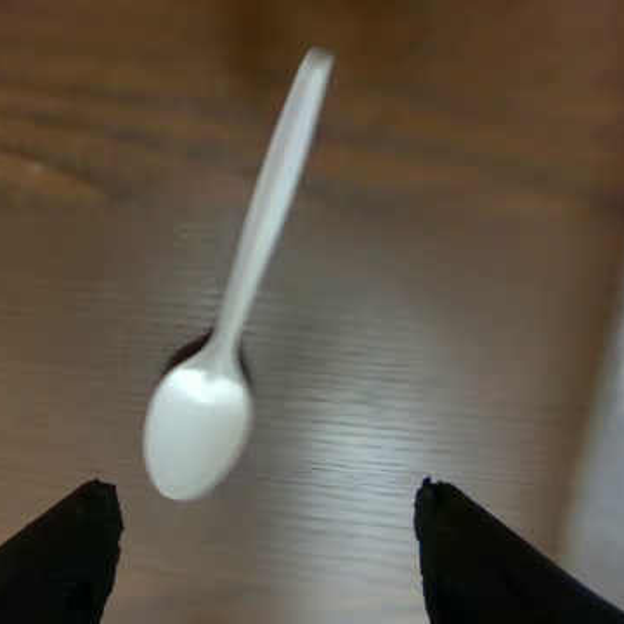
distance from camera to the spoon at column 200, row 408? Roughly is fine. Spell it out.
twenty-one centimetres
Please report the left/right offset of the spoon at column 200, row 408 from the gripper. Roughly is fine. Spell it out.
left: two centimetres
